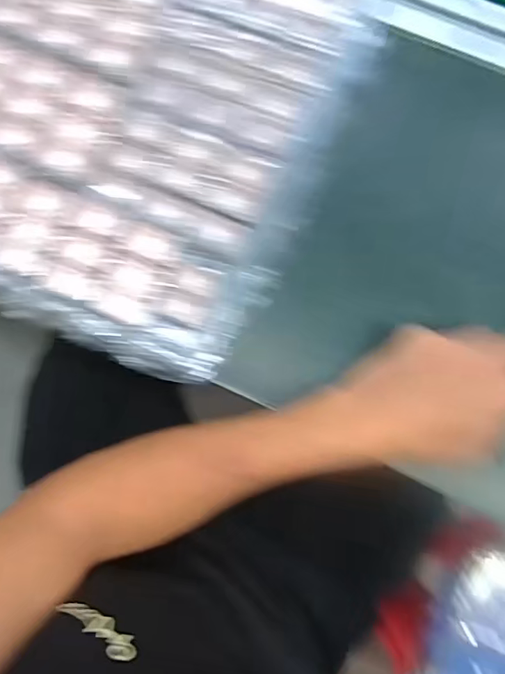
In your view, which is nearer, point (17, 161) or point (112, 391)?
point (17, 161)

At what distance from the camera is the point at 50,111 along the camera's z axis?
1.201 ft

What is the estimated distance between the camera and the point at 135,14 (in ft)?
1.268

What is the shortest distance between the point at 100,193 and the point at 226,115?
0.110 meters

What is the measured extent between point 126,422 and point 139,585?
207 mm

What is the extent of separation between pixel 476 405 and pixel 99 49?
0.362m

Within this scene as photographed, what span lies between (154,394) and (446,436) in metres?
0.298

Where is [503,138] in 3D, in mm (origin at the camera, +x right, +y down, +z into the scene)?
(175, -146, 473)

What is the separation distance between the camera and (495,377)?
1.204 feet

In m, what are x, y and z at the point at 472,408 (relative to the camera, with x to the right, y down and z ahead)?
(0.127, 0.050, 0.365)

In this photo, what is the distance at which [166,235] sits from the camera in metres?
0.368

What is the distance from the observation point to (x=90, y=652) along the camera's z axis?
0.237m

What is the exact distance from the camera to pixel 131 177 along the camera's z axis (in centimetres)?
38.4

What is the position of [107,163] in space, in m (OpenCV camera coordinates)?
(-0.118, -0.129, 0.379)

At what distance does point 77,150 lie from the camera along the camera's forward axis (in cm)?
37.0

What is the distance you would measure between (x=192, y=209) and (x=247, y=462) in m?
0.192

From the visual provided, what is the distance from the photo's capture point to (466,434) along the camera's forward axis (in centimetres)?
37.1

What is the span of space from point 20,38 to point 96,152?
99mm

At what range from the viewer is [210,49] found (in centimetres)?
40.0
